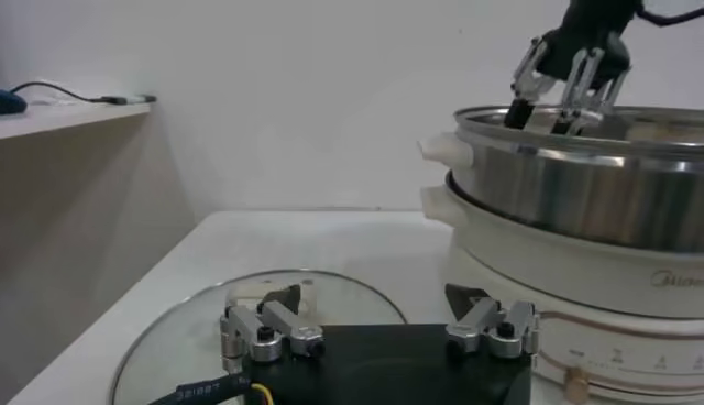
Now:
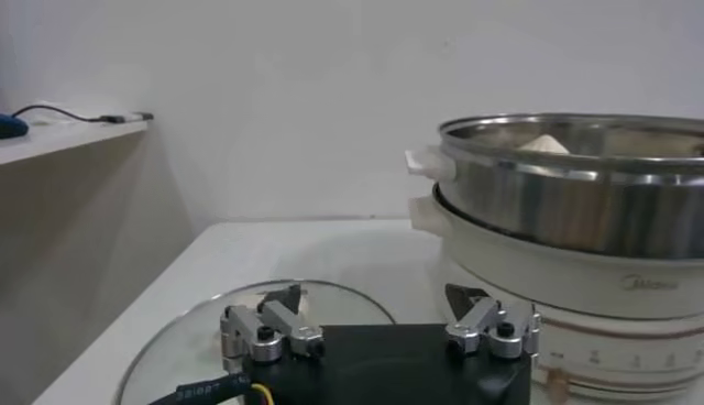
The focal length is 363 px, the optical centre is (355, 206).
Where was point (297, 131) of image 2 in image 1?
[304, 118]
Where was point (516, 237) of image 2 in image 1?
[535, 226]
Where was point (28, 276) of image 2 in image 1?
[26, 260]
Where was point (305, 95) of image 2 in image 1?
[313, 81]
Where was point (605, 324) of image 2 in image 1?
[630, 321]
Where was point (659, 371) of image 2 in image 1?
[686, 373]
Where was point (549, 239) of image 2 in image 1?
[573, 230]
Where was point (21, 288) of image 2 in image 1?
[19, 272]
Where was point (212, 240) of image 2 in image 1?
[214, 228]
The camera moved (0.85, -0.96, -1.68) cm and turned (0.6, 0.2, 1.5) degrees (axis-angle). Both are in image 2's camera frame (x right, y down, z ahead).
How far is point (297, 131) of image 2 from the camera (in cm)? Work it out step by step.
In image 1: (304, 118)
Lens distortion: small
Without the rotation = (304, 118) rotated by (-0.6, -0.2, -1.5) degrees = (301, 123)
Disparity in y = 123 - 131 = -8 px, too small to triangulate
Estimated depth ≈ 67.0 cm
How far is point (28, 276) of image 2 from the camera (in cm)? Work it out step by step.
In image 1: (26, 260)
Lens distortion: small
Without the rotation = (26, 260) rotated by (-0.6, -0.2, -1.5) degrees = (25, 273)
Disparity in x = 25 - 28 = -3 px, too small to triangulate
Estimated depth ≈ 77.9 cm
